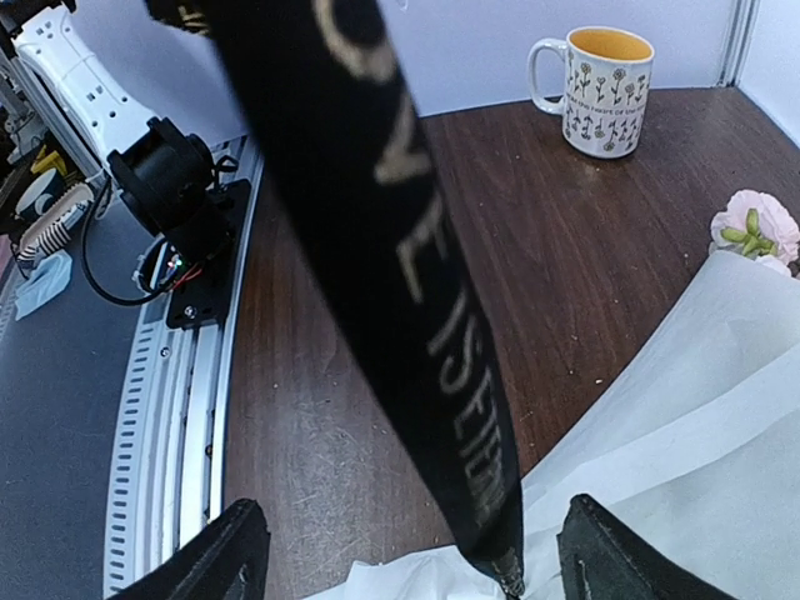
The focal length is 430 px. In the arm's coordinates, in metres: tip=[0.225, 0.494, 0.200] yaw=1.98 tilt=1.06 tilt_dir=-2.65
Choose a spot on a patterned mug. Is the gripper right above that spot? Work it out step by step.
Patterned mug: at (601, 105)
Where the gripper would land: (455, 551)
Gap right in the image ≈ 0.175 m
Gap up in the image ≈ 0.337 m
Image right, in the arm's axes = (cos(yaw), sin(yaw)) = (cos(1.98), sin(1.98)) = (-0.398, 0.917)
Image up, in the arm's axes = (-sin(yaw), cos(yaw)) = (-0.917, -0.398)
Move = gap right · image right + gap up · image up = 0.175 · (-0.398, 0.917) + 0.337 · (-0.917, -0.398) = (-0.379, 0.026) m
New position = tip + move = (0.225, 0.494) + (-0.379, 0.026) = (-0.154, 0.520) m
Length of the move = √((-0.379)² + 0.026²) = 0.380 m
Lined up (within 0.02 m)? 0.380 ≥ 0.02, so no
